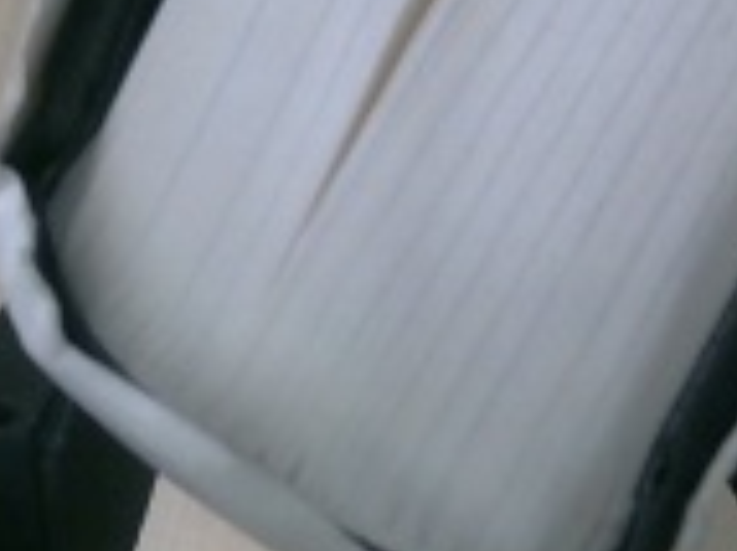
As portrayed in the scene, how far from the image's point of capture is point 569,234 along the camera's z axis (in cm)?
7.4

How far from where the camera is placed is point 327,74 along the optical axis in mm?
74

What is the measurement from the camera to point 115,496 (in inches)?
3.43

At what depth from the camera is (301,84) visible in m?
0.074

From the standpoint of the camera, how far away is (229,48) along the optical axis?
0.075 m

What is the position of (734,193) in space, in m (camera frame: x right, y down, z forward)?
(0.024, -0.005, 0.073)

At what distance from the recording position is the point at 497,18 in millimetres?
73

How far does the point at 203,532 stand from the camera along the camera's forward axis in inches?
10.18

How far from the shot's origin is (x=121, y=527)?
89mm

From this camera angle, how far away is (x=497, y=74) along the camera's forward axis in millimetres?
73

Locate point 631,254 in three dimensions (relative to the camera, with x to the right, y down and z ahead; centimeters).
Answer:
(1.7, -0.1, 7.3)
